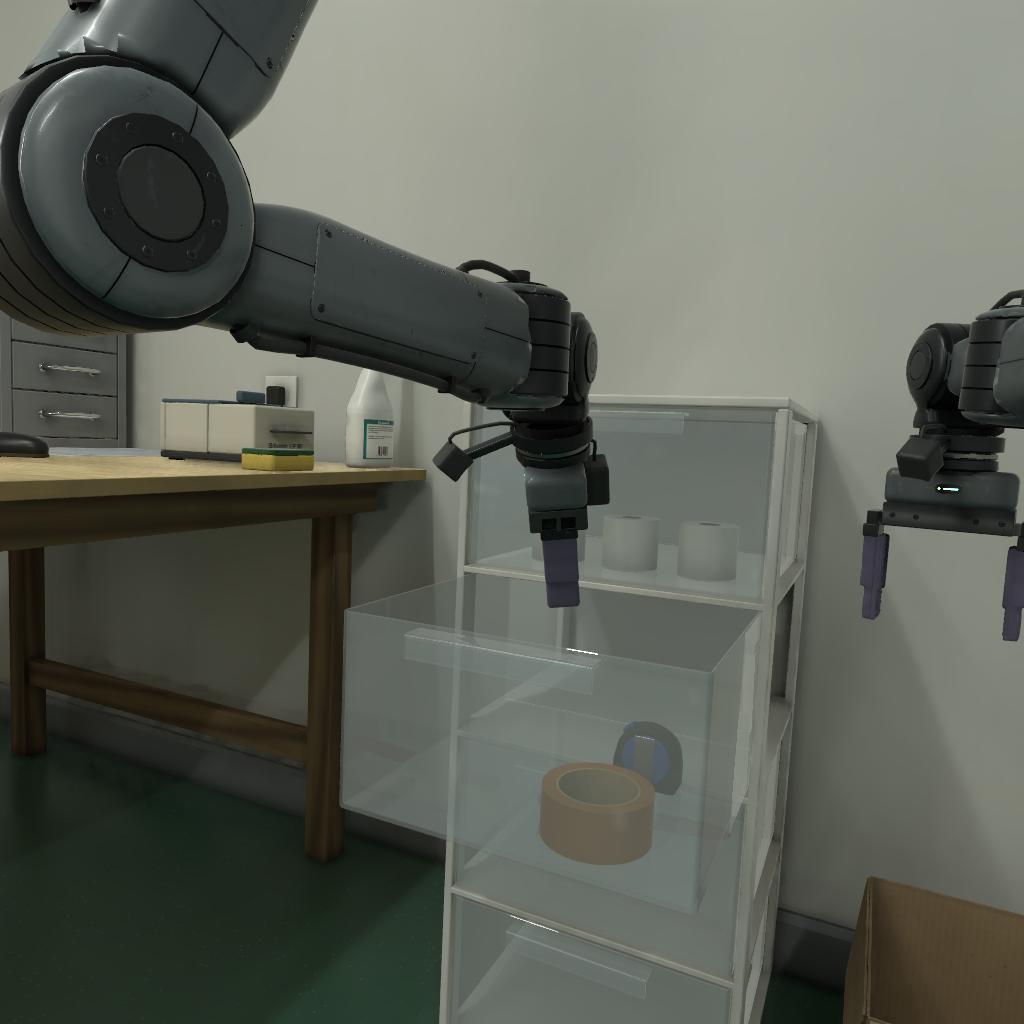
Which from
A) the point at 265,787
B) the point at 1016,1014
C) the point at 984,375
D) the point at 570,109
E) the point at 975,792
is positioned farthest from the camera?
the point at 265,787

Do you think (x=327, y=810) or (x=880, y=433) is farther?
(x=327, y=810)

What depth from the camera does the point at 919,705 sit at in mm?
1112

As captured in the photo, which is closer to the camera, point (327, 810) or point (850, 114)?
point (850, 114)

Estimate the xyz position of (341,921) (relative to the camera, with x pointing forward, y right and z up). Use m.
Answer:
(1.289, -0.288, -0.692)

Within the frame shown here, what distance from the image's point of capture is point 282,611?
1633 millimetres

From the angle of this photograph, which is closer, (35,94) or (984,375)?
(35,94)

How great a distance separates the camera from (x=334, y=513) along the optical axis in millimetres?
1342

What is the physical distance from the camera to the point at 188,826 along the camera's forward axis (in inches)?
61.85

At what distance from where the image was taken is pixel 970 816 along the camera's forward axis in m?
1.092

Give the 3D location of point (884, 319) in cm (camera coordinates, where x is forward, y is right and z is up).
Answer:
(109.9, 53.6, 27.7)

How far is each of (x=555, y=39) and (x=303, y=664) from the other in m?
1.276

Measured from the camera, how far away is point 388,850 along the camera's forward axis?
4.972 feet

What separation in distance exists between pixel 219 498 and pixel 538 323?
752 mm

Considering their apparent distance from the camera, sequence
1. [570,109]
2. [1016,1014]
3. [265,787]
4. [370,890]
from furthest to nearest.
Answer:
[265,787] → [370,890] → [570,109] → [1016,1014]

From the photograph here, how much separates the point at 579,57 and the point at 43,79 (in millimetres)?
1210

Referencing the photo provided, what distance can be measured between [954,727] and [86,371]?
1.733 m

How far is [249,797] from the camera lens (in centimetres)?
169.2

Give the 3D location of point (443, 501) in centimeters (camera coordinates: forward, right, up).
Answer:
(144.1, -12.9, 2.0)

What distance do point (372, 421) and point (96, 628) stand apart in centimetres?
107.1

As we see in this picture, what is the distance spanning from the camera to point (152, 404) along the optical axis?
1.765 m

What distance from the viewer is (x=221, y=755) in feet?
5.649

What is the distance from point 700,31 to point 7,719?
2291 millimetres
